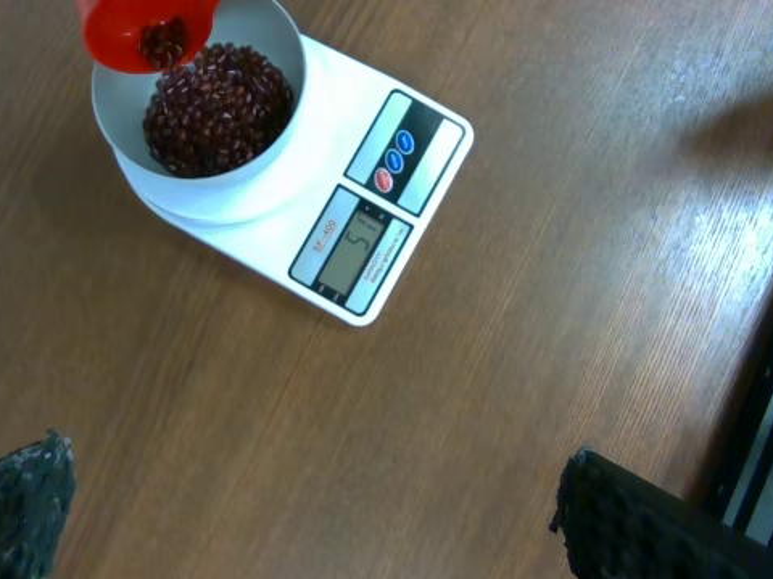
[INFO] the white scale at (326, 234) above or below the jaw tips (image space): Above.
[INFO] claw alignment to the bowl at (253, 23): Left: 4.2 centimeters and up: 7.9 centimeters.
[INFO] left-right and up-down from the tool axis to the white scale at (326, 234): Right: 0.1 centimeters and down: 4.2 centimeters.
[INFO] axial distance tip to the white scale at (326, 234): 24.4 centimeters.
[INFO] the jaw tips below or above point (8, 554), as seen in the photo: Above.
